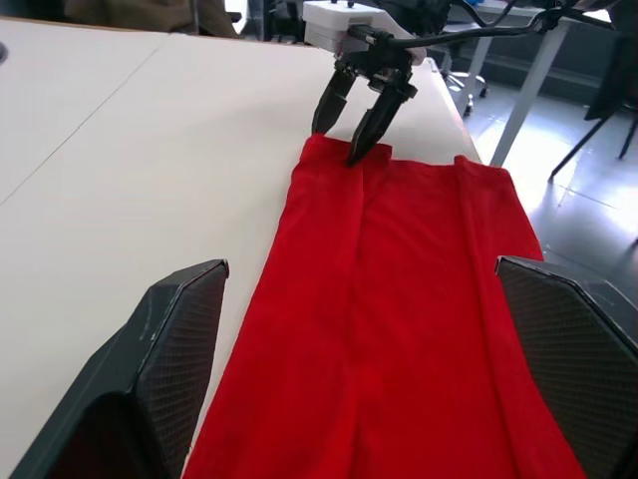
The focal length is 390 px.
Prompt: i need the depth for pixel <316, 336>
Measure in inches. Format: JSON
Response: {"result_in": 8.8}

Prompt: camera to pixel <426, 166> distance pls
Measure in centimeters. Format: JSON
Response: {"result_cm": 37.0}

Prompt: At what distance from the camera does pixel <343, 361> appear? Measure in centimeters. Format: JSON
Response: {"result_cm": 21.3}

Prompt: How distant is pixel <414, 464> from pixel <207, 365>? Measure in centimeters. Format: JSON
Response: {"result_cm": 14.0}

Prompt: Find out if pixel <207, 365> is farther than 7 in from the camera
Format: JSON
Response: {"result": false}

